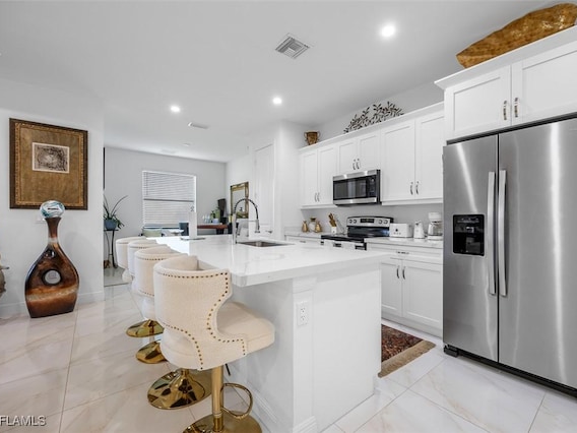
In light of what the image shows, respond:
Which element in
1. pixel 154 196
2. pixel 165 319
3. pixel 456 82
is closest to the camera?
pixel 165 319

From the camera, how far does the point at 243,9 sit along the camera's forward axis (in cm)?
218

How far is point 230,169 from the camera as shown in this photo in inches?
330

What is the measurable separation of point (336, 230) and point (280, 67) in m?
2.51

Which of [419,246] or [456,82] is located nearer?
[456,82]

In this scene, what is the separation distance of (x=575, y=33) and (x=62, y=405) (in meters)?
4.03

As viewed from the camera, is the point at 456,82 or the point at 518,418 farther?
the point at 456,82

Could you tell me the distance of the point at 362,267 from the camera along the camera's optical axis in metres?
1.74

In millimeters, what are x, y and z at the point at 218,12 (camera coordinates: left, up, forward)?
(547, 1615, 2224)

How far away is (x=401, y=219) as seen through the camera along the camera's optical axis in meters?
3.61

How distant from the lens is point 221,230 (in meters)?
7.54

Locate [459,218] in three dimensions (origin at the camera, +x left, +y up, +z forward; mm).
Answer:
(-1392, -14, 2182)

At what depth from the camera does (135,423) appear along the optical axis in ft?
5.31

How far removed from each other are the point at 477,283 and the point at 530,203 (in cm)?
68

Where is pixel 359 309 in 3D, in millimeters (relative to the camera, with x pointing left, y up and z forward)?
(-442, -579, 1700)

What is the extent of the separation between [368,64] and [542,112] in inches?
66.3

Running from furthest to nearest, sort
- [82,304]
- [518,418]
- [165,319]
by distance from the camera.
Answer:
[82,304] → [518,418] → [165,319]

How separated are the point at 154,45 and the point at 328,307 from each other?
280 cm

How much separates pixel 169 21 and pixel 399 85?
8.56 feet

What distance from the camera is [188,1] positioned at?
211 centimetres

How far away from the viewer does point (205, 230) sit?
26.2ft

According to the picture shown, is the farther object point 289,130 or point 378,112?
point 289,130

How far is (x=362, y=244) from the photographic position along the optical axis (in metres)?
3.33
